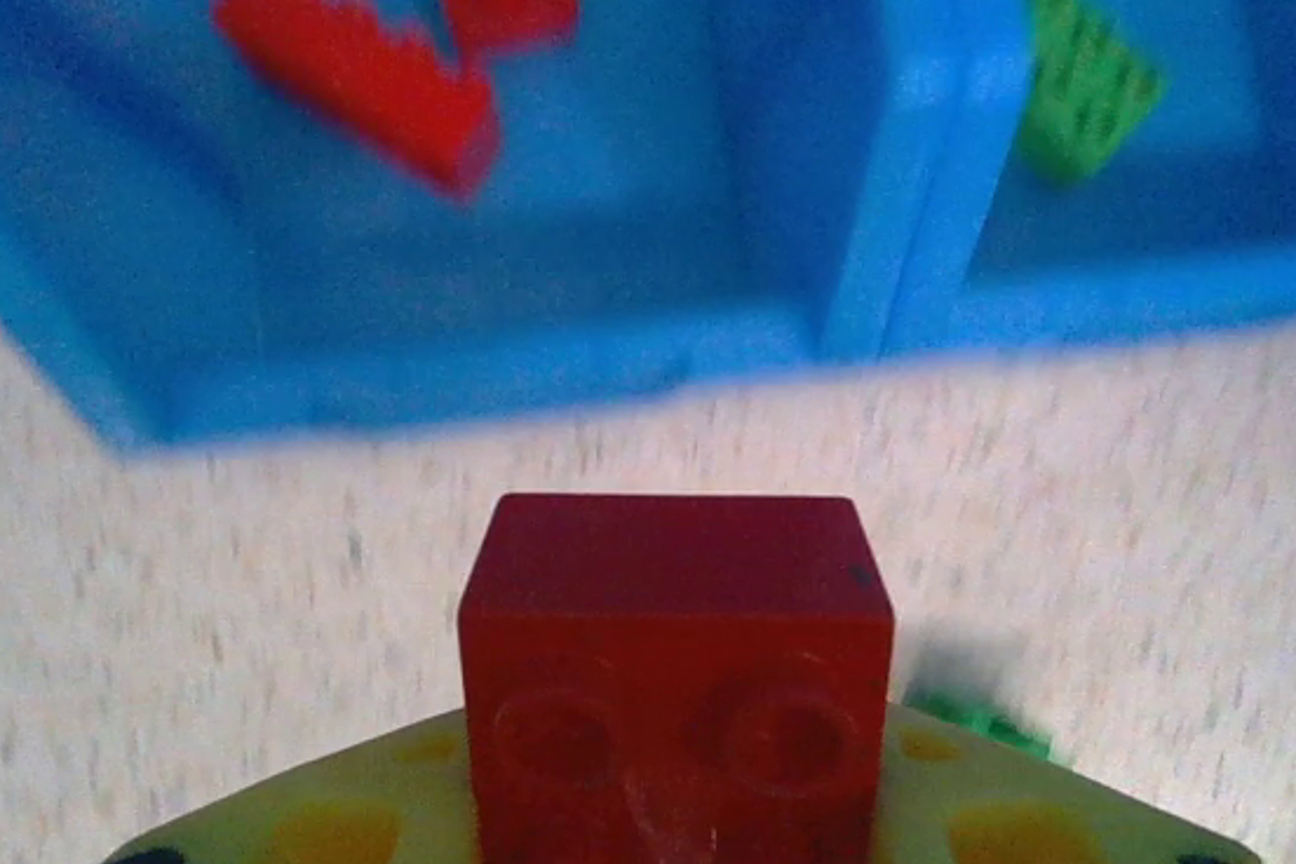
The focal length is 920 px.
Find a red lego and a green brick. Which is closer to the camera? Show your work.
Red lego: at (677, 656), depth ≈ 6.4 cm
Green brick: at (1095, 88), depth ≈ 23.1 cm
Comparison: 6.4 < 23.1
Answer: red lego
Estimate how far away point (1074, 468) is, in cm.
24.8
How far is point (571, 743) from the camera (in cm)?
6.5
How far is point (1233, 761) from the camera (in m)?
0.247
